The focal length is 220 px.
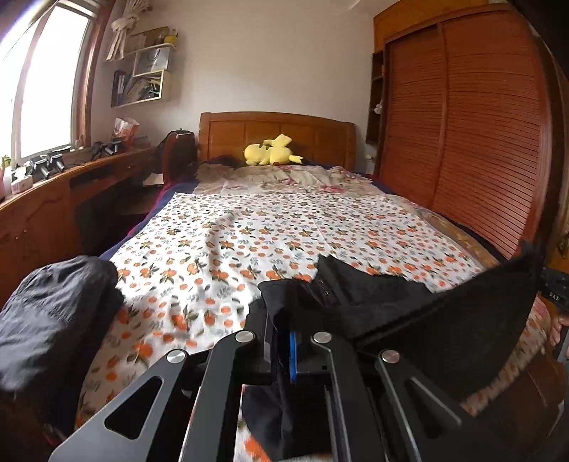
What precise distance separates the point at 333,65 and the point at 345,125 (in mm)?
691

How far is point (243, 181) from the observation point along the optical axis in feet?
4.858

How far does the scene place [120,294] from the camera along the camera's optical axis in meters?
0.368

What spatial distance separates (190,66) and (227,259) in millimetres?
2092

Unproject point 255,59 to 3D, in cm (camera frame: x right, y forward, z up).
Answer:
(-26.4, 156.6, 173.5)

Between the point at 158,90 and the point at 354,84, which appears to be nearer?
the point at 158,90

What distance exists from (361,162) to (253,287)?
2.138 m

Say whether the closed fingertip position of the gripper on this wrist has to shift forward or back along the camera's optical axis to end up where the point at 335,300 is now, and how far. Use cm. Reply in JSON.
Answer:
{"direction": "forward", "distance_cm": 32.0}

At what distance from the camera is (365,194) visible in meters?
1.349

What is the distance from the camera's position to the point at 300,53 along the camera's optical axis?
1.584m

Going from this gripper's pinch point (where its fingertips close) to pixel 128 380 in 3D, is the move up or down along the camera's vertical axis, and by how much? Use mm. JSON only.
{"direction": "down", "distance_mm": 181}

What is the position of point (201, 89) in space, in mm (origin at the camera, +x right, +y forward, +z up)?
(-783, 1624, 1442)

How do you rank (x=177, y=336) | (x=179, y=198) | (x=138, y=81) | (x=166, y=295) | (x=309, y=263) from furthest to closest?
(x=138, y=81) → (x=179, y=198) → (x=309, y=263) → (x=166, y=295) → (x=177, y=336)

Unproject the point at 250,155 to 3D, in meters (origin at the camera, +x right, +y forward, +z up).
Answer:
(-0.265, 1.709, 0.700)

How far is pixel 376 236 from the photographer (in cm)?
79.8

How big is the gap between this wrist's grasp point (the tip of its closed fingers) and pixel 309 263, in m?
0.481

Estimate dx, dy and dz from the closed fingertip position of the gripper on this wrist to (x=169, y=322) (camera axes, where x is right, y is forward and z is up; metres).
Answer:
(-0.214, 0.220, -0.122)

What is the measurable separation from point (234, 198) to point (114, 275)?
0.791 meters

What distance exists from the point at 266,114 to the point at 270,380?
2124mm

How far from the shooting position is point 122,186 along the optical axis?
1232mm

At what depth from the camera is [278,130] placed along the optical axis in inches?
72.81

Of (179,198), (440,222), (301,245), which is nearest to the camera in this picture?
(301,245)

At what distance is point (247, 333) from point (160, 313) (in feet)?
1.259

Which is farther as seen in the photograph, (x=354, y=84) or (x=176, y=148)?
(x=354, y=84)

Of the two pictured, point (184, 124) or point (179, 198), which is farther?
point (184, 124)

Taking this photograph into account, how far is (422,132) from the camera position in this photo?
1156 mm

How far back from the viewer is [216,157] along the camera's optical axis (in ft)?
5.992
